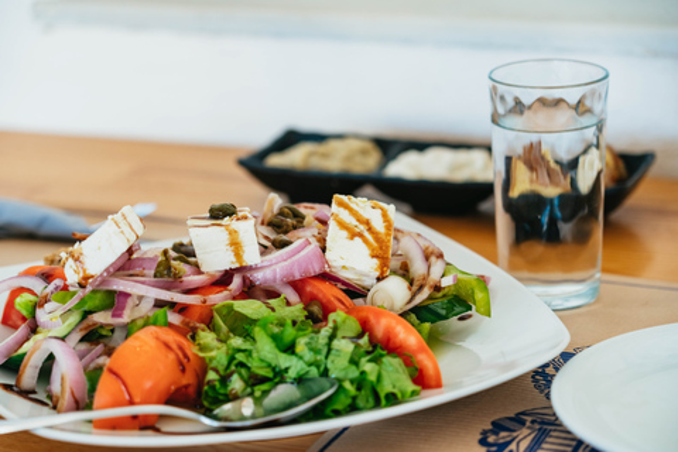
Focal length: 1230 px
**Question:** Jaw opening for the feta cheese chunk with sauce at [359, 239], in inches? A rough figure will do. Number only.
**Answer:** 1

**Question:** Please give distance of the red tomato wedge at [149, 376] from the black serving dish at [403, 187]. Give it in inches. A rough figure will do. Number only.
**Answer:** 13

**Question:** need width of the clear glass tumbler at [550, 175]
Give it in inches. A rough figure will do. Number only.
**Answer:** 2

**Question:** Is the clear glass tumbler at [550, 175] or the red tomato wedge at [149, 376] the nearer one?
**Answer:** red tomato wedge

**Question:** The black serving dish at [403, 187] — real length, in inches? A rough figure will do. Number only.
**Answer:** 10

